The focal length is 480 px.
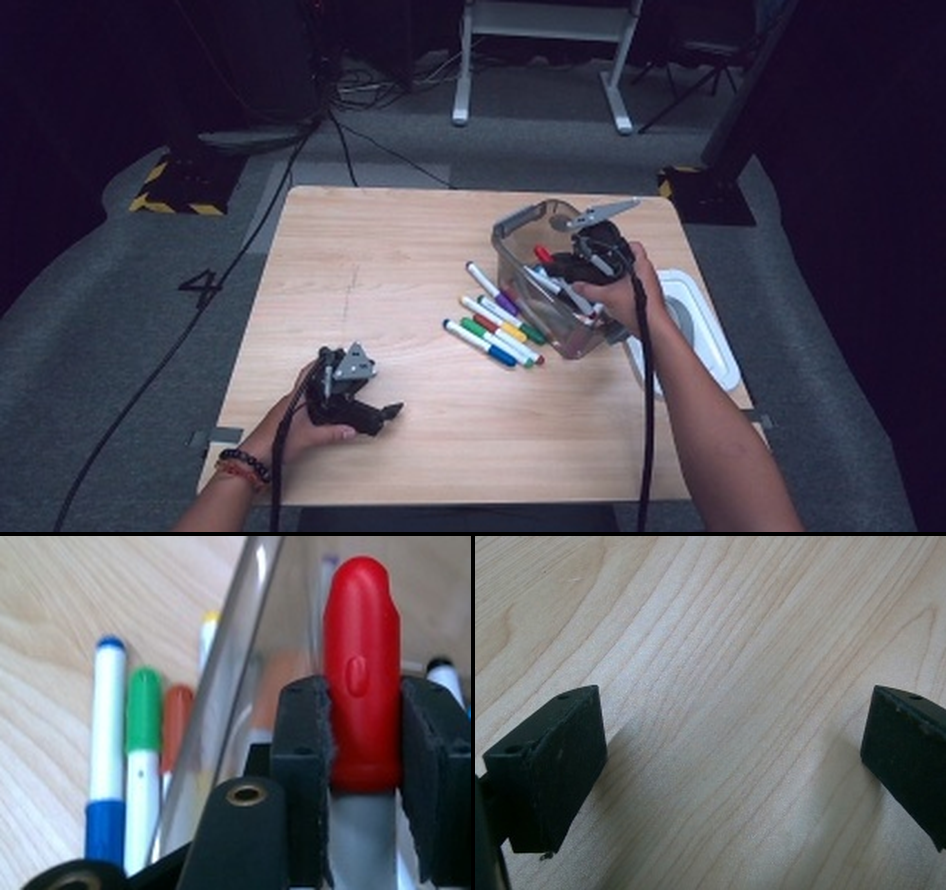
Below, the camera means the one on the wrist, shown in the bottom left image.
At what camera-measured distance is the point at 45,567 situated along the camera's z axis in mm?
311

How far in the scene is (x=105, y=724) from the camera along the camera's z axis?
0.248 m

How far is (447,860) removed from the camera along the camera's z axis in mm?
73

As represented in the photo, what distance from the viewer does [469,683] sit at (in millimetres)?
240

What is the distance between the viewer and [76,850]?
240 millimetres

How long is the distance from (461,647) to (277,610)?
16.0 centimetres

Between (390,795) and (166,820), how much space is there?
45 millimetres

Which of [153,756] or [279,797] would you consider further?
[153,756]

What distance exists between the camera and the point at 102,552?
0.309 meters

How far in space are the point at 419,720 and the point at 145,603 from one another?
233 mm

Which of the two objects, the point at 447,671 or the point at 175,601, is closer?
the point at 447,671

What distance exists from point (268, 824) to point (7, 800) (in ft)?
0.731

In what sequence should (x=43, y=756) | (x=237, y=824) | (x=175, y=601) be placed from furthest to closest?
(x=175, y=601) → (x=43, y=756) → (x=237, y=824)

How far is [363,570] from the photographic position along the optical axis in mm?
108

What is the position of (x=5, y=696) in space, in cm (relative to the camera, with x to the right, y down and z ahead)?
(-11.9, -1.0, 27.8)

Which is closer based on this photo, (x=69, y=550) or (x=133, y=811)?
(x=133, y=811)

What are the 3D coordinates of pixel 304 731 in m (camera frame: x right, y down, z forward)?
(0.012, 0.003, 0.081)

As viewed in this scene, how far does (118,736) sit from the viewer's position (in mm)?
246

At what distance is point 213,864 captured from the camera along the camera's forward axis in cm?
5.8

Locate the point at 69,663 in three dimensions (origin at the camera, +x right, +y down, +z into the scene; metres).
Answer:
(-0.088, -0.028, 0.281)

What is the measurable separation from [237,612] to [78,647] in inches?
7.21

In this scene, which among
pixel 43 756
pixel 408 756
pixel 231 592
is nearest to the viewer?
pixel 408 756
